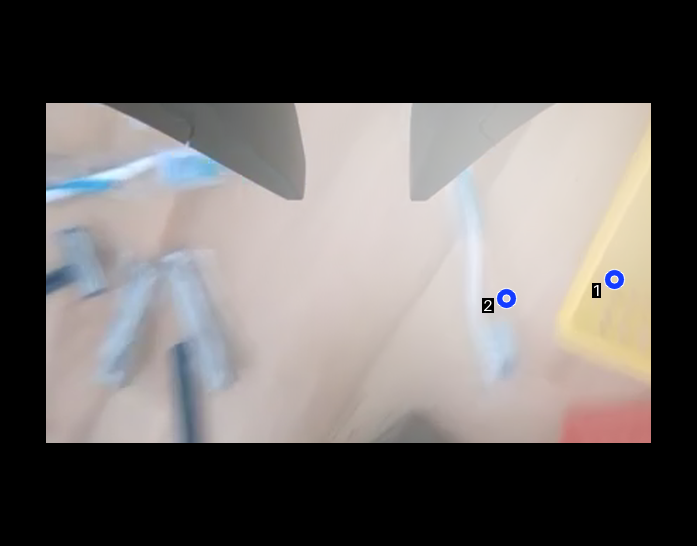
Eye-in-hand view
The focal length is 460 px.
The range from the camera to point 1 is 19 cm.
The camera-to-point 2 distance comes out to 21 cm.
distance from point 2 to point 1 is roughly 5 cm
